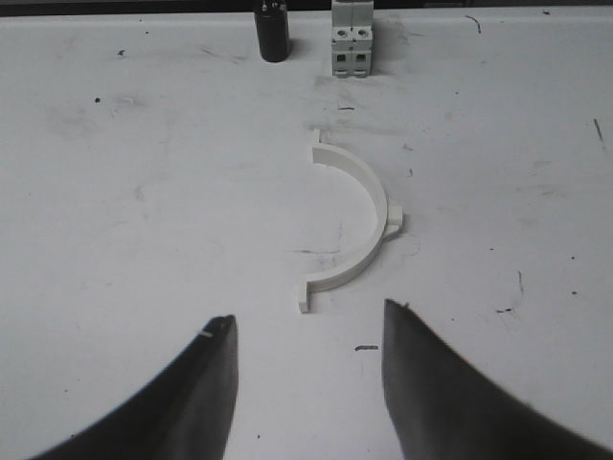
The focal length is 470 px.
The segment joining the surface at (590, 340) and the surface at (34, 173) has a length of 446 mm.
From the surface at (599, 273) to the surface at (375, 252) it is 155 mm.
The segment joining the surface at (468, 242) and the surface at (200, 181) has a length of 219 mm.
